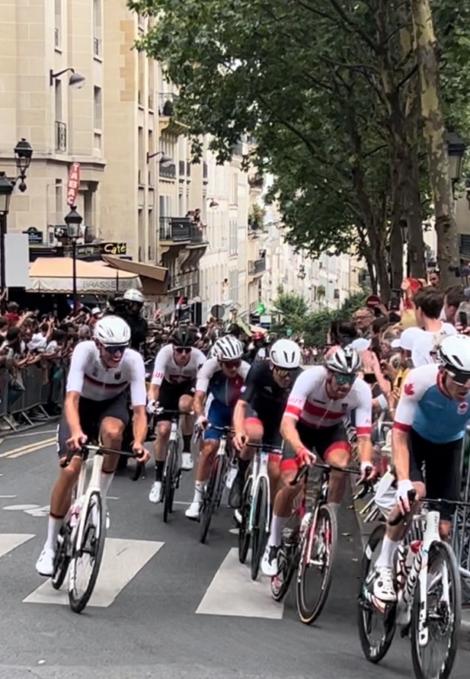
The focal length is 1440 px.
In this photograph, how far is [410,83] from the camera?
29.6 m

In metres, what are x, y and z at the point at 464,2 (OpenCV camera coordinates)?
(4.63, -6.80, 29.26)

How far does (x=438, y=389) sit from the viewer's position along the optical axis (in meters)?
8.25

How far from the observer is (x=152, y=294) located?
46.5 meters

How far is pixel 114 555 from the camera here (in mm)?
12321

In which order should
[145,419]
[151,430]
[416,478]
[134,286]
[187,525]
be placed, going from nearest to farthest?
[416,478] < [145,419] < [187,525] < [151,430] < [134,286]

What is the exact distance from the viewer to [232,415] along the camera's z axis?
13133 millimetres

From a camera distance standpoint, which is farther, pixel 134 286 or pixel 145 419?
pixel 134 286

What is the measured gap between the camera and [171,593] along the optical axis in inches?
422

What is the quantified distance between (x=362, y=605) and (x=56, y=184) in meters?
45.2

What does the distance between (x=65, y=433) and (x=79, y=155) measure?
1823 inches

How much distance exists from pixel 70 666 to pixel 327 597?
235cm

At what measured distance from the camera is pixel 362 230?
64.7 meters

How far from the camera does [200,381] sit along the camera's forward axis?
13051 millimetres

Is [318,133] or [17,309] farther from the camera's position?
[318,133]

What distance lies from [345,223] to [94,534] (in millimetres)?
51150

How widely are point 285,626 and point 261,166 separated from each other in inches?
1561

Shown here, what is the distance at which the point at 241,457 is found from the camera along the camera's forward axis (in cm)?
1144

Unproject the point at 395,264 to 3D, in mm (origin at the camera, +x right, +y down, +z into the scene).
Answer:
(4376, -2053, 39344)

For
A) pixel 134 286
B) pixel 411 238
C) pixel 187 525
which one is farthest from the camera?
pixel 134 286

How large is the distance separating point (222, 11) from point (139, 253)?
30.7m

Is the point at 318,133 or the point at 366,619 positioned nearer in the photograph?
the point at 366,619

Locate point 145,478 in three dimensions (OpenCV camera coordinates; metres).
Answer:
(-1.11, 1.71, 17.82)
